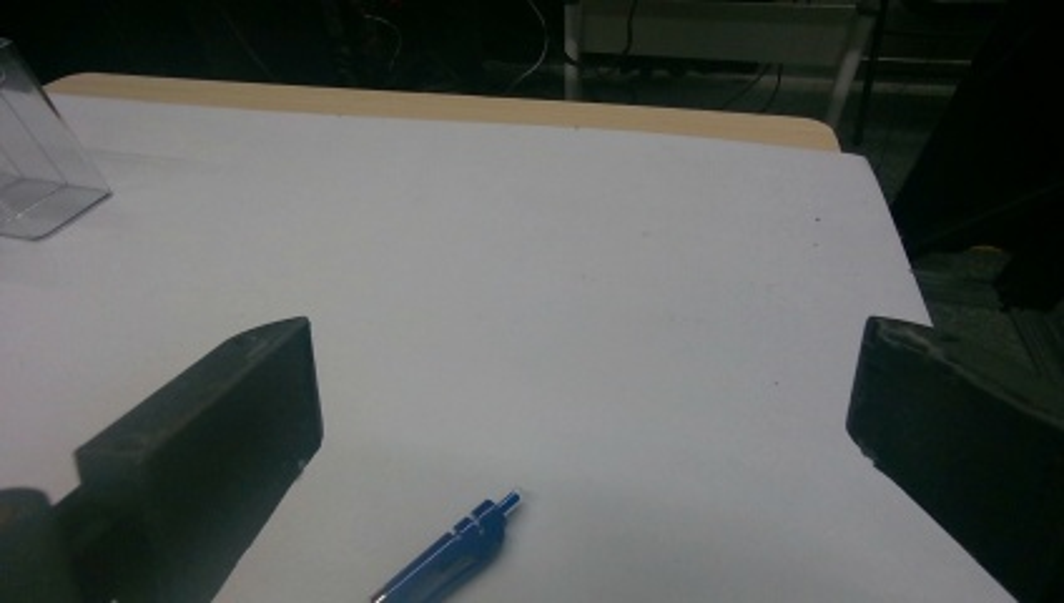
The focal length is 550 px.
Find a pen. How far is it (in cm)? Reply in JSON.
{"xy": [455, 556], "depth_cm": 18.0}
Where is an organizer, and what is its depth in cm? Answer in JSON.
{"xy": [36, 164], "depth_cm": 31.9}
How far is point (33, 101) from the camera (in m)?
0.294
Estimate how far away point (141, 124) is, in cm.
45.8
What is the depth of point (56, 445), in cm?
22.9
